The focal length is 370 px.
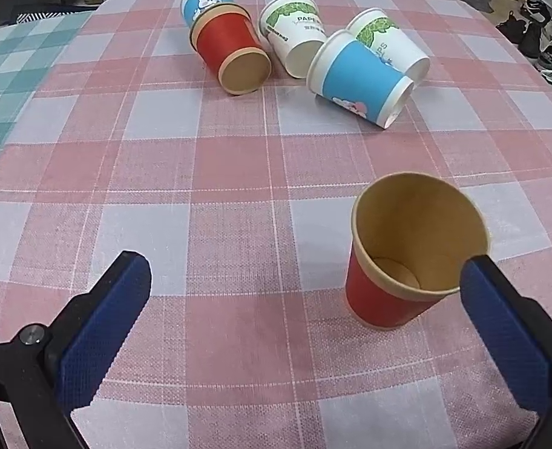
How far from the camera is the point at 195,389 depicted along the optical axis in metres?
0.204

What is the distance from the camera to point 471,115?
1.160 feet

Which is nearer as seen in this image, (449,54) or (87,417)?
(87,417)

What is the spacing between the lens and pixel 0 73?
0.530 meters

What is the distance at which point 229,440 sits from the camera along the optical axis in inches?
7.38

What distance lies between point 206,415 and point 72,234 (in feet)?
0.541

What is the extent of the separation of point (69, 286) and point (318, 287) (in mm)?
174

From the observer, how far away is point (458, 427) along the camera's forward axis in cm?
18.7

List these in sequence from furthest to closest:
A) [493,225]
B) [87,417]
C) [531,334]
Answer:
[493,225]
[87,417]
[531,334]

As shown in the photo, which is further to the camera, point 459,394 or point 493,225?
point 493,225

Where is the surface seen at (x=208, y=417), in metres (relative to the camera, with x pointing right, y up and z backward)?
(-0.040, -0.114, -0.195)

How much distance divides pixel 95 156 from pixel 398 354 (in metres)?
0.289

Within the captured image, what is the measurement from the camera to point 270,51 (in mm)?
408

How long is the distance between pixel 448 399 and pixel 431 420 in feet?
0.058

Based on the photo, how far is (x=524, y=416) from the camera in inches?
7.25

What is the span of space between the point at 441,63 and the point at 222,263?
0.375 metres

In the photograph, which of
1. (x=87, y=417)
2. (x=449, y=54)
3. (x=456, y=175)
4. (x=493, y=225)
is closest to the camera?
(x=87, y=417)

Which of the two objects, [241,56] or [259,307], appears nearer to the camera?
[259,307]

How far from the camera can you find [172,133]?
0.325m

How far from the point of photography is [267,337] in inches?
8.86

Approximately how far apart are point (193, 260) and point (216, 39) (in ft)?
0.711

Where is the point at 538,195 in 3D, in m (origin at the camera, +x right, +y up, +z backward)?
(0.248, 0.016, -0.290)

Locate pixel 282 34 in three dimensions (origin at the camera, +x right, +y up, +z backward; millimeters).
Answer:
(5, 194, -349)
